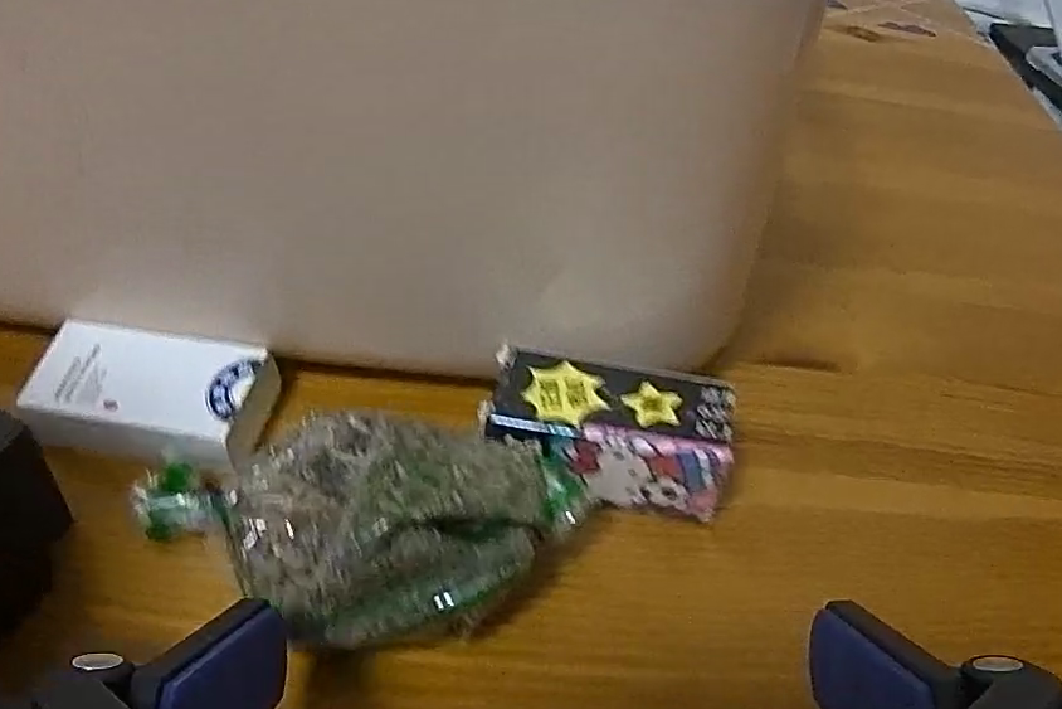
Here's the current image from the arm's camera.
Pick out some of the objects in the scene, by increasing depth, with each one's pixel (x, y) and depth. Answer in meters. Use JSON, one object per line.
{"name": "green plastic candy packet", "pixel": [361, 529], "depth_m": 0.165}
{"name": "green plastic candy packet", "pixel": [176, 500], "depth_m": 0.192}
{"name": "black pink patterned box", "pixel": [637, 437], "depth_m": 0.192}
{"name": "white small box", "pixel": [101, 388], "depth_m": 0.205}

